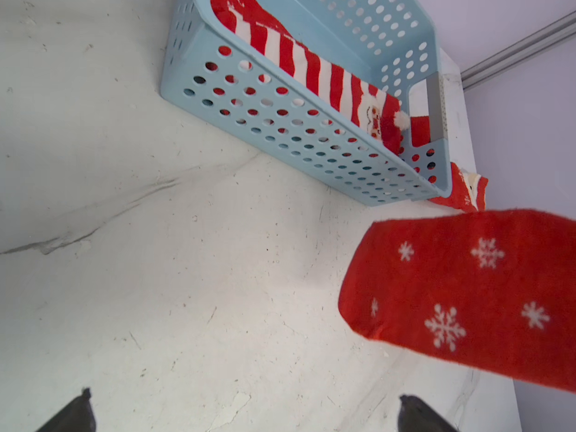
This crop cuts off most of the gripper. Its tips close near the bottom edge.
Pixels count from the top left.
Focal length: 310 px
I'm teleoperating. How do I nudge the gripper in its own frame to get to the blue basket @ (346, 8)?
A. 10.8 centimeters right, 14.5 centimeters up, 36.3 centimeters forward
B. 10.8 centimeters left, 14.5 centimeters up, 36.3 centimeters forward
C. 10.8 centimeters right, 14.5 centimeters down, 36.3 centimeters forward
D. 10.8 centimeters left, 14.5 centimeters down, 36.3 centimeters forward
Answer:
A.
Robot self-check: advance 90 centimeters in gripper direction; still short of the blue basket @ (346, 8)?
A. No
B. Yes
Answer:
A.
